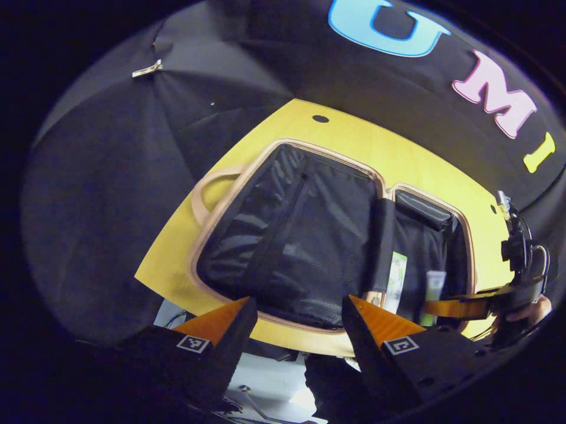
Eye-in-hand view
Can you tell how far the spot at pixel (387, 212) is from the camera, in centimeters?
27.2 cm
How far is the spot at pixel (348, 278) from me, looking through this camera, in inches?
8.9 in
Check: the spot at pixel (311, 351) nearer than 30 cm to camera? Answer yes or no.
yes
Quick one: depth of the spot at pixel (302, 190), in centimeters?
29.8 cm
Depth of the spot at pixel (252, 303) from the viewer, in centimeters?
12.3 cm
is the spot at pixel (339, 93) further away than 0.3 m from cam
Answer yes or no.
yes
